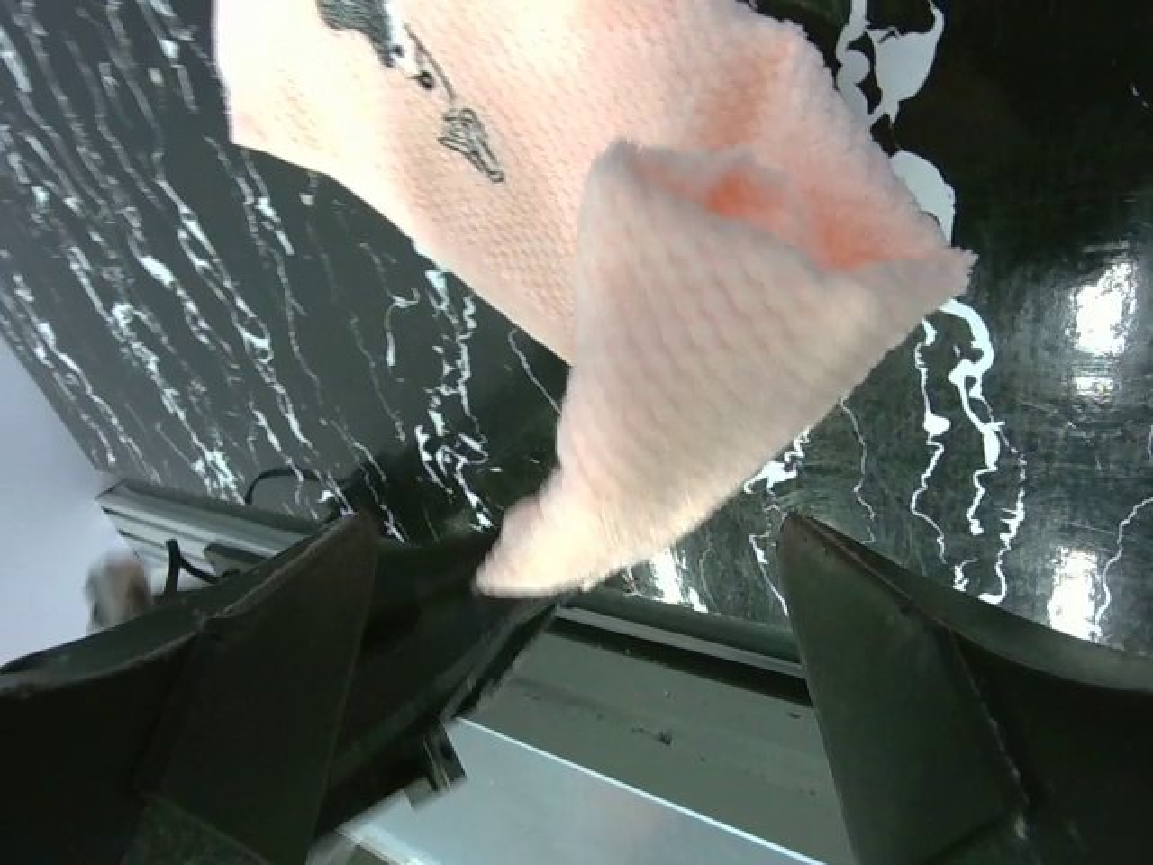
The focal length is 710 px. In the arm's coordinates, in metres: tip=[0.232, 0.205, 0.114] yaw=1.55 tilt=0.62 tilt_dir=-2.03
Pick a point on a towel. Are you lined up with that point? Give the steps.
Towel: pixel (645, 175)
Spot straight below the gripper: (575, 532)
Error right in the picture ≈ 0.005 m
Error up in the picture ≈ 0.069 m
Picture right, in the arm's axes = (cos(yaw), sin(yaw)) = (cos(1.55), sin(1.55)) = (0.021, 1.000)
Picture up, in the arm's axes = (-sin(yaw), cos(yaw)) = (-1.000, 0.021)
Move = error right × picture right + error up × picture up = 0.005 × (0.021, 1.000) + 0.069 × (-1.000, 0.021) = (-0.069, 0.006) m
Target = tip + move = (0.232, 0.205) + (-0.069, 0.006) = (0.163, 0.211) m
Length of the move = √((-0.069)² + 0.006²) = 0.069 m
Lined up (within 0.02 m)? 0.069 ≥ 0.02, so no
